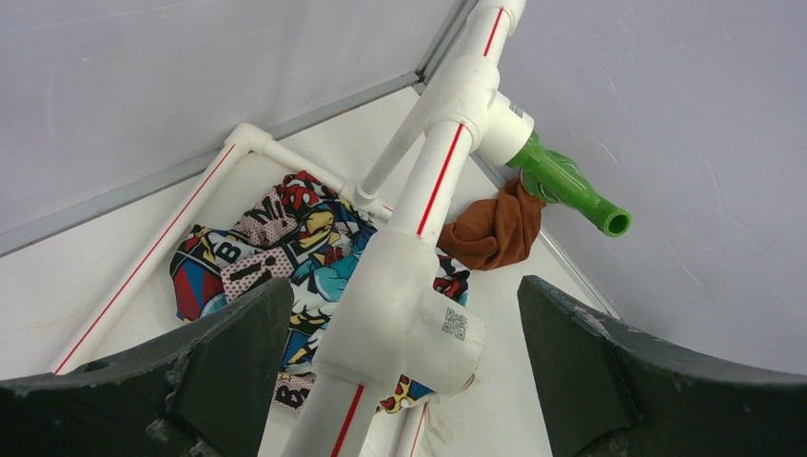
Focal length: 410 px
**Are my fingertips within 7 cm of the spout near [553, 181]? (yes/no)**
no

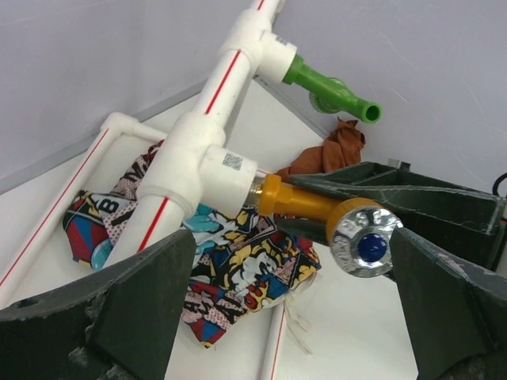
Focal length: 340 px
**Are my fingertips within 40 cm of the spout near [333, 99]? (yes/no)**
yes

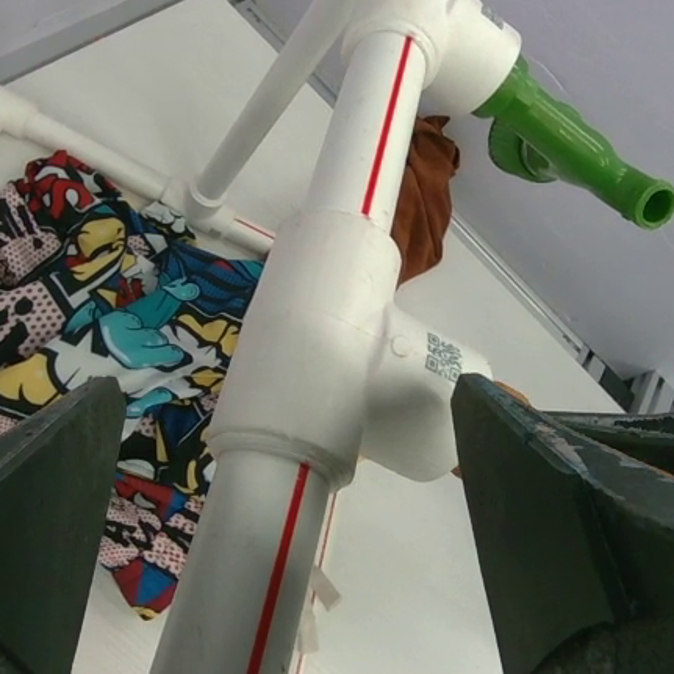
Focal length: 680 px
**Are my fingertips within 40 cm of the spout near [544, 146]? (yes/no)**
yes

